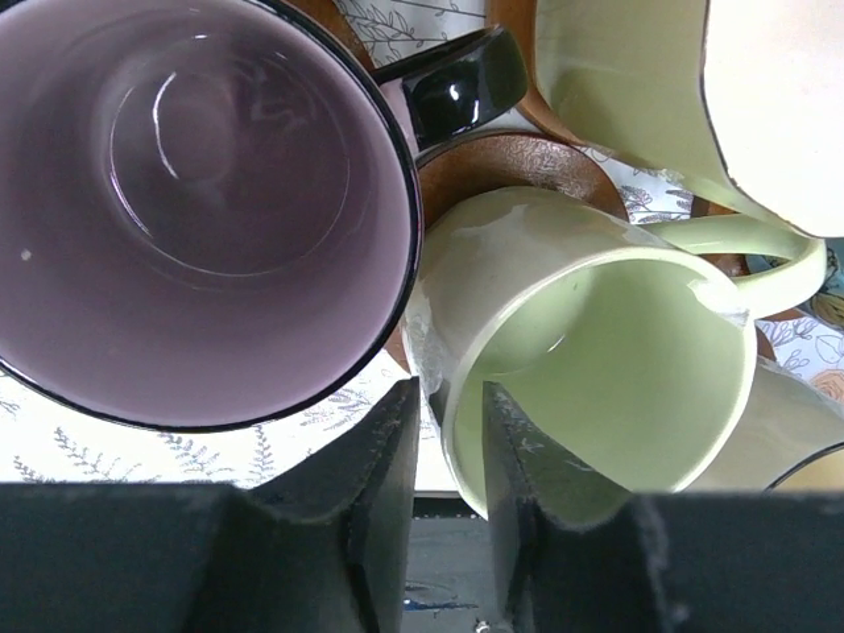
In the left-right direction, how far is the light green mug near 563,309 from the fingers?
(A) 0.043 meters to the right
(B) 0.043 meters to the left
(A) 0.043 meters to the right
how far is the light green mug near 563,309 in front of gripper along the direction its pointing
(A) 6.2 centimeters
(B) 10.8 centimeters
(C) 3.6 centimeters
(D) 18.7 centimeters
(A) 6.2 centimeters
